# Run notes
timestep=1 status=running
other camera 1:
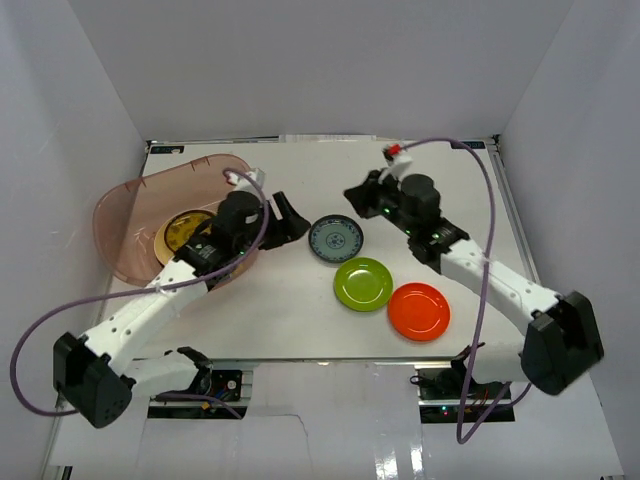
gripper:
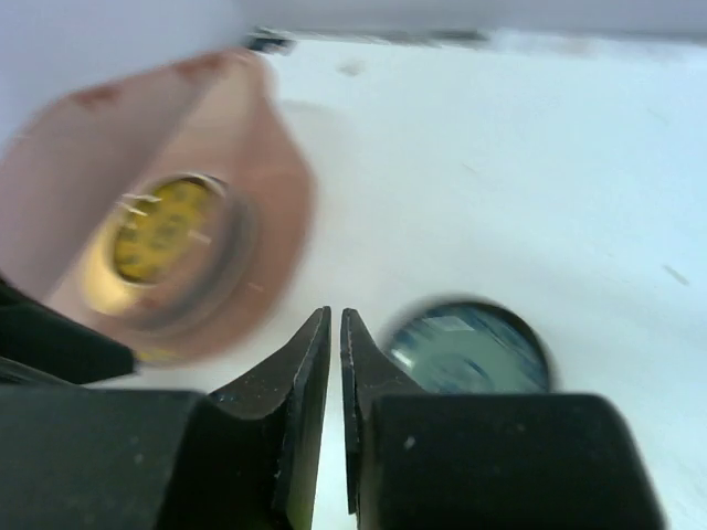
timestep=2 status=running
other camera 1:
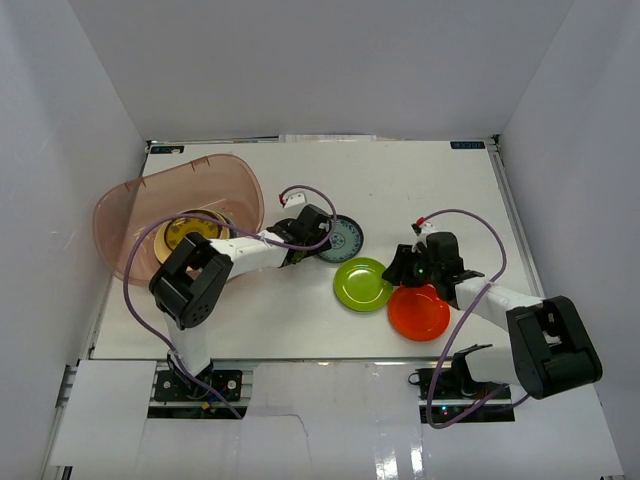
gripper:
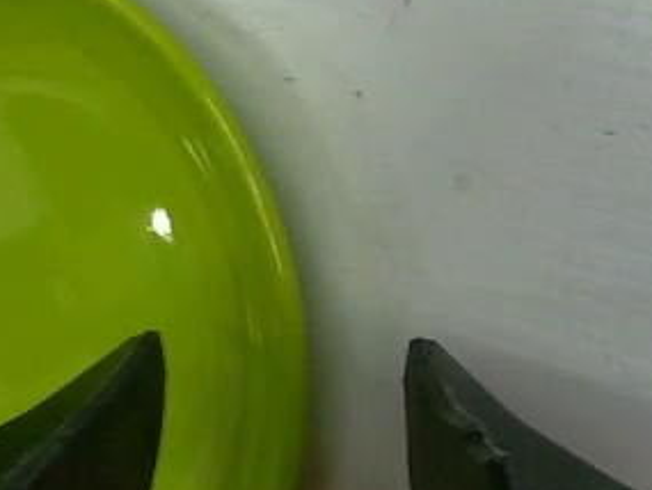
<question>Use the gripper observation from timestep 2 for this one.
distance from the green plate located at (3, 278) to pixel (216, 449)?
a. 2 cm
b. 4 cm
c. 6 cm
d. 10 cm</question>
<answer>c</answer>
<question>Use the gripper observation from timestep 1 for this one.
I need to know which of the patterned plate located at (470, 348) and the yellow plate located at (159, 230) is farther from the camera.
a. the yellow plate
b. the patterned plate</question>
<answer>a</answer>
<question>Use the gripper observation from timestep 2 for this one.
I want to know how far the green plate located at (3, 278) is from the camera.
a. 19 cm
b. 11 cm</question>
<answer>a</answer>
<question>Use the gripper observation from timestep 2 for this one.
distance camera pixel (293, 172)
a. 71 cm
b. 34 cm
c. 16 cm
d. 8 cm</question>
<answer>c</answer>
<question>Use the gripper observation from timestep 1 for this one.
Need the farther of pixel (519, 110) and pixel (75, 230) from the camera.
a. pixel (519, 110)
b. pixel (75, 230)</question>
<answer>b</answer>
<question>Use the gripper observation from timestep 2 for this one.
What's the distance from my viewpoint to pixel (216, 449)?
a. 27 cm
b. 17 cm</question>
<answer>b</answer>
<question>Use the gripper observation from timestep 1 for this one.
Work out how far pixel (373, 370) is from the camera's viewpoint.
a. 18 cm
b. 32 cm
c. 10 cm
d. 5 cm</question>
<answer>c</answer>
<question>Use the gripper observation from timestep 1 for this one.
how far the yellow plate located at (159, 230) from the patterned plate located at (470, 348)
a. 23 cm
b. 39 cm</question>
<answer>b</answer>
